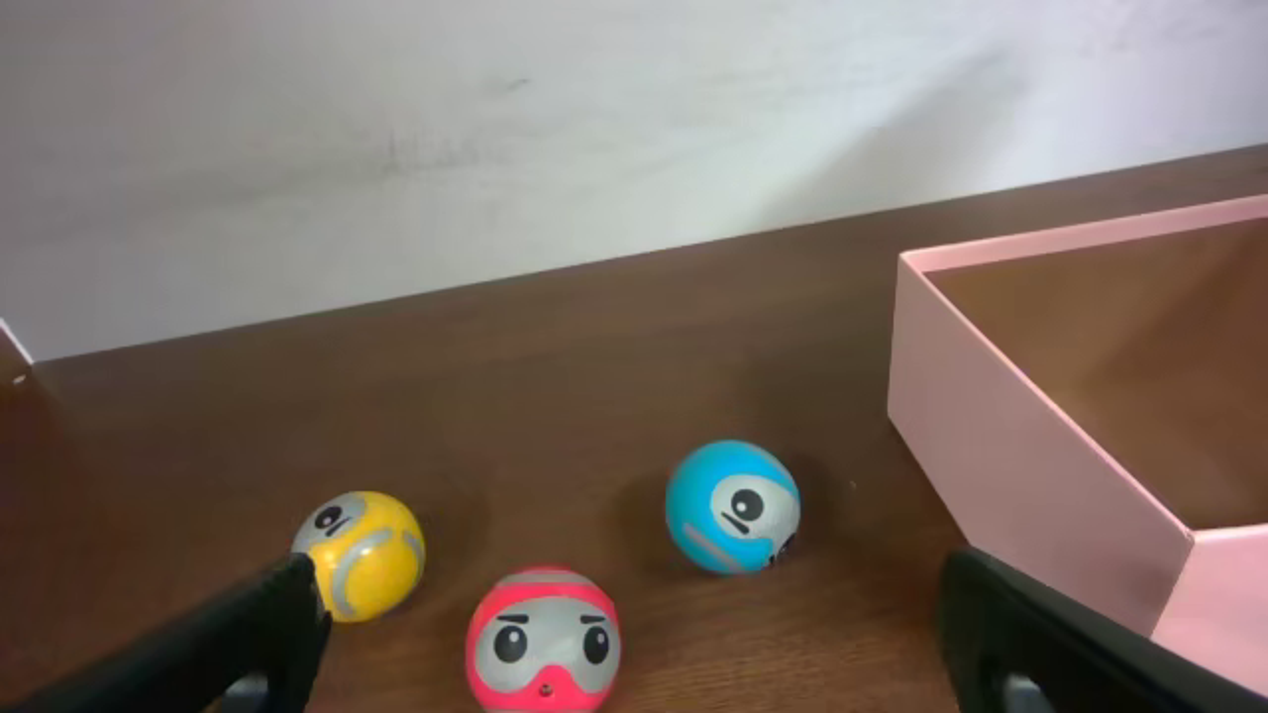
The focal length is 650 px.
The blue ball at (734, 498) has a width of 2.2 inches.
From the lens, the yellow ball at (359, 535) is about 10.9 inches away.
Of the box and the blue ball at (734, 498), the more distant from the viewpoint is the box.
